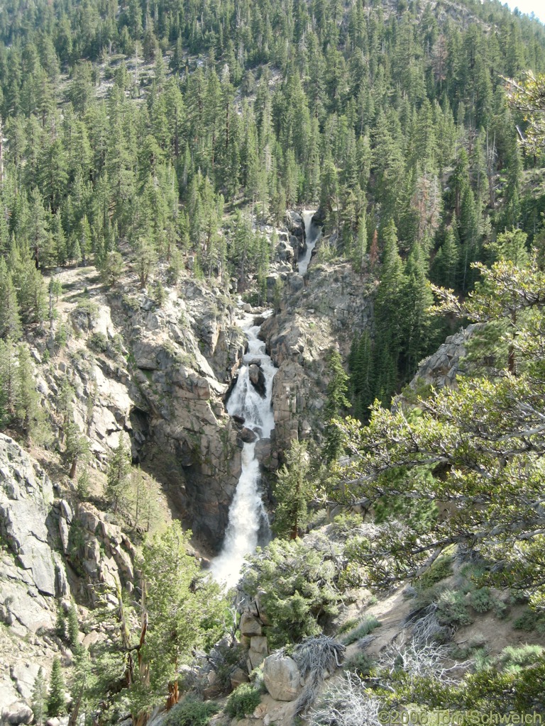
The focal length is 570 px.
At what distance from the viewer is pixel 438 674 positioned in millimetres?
12914

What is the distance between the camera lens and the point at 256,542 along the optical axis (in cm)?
5503

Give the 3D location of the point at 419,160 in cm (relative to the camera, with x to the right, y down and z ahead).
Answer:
(2038, -2804, 7831)

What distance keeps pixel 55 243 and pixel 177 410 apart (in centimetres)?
2580

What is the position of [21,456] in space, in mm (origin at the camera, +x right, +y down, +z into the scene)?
(-20504, 7685, 46250)

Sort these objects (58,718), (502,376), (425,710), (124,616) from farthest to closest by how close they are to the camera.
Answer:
(58,718) → (124,616) → (502,376) → (425,710)

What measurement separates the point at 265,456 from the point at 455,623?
147 ft

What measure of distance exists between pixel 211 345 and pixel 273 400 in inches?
401

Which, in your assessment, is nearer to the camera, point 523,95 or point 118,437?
point 523,95

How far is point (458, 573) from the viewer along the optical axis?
18172mm

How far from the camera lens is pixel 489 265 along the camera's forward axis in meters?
65.9

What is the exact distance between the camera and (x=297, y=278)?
75.4m

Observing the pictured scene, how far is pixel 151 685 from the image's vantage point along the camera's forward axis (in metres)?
23.6

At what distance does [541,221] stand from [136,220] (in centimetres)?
4679

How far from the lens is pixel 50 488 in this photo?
4722 cm

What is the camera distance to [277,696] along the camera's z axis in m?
17.5

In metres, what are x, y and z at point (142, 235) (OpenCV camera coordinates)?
(-15.51, -15.25, 67.38)

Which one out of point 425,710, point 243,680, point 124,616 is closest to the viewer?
point 425,710

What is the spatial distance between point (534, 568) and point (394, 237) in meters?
60.9

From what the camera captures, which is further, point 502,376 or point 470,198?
point 470,198

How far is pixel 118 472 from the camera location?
48688 millimetres

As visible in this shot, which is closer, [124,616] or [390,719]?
[390,719]

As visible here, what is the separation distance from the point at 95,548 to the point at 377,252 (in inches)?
1872
